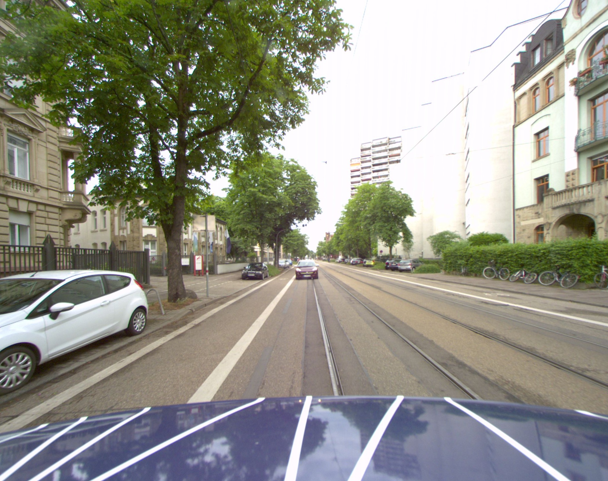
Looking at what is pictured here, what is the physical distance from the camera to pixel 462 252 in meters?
19.6

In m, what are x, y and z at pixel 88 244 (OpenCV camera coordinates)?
(-24.18, 0.58, 30.96)

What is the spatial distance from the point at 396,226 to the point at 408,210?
2582 mm

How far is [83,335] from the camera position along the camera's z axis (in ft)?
14.6

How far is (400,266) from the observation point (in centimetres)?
2827

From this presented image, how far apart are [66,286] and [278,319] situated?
4526 millimetres

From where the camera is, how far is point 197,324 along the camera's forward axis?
727 centimetres

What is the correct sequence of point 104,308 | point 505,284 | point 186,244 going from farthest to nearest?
point 186,244
point 505,284
point 104,308

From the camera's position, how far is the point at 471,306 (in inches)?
331

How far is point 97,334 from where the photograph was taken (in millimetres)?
4750

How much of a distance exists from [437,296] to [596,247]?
6.80 m

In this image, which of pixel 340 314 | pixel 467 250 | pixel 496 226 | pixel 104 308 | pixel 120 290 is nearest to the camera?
pixel 104 308

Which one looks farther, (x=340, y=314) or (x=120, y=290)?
(x=340, y=314)

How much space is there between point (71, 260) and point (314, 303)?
9.08m

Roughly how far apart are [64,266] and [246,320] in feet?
24.6

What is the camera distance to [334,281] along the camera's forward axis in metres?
18.0

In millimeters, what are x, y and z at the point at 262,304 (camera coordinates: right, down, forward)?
(-1561, 2428, 10119)

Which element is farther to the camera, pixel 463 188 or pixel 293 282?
pixel 463 188

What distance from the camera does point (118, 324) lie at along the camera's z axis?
5258mm

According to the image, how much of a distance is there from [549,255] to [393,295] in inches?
318

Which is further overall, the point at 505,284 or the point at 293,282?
the point at 293,282

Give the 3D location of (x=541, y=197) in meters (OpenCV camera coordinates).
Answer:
(18.40, -3.24, 20.73)

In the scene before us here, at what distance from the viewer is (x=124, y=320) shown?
544 centimetres
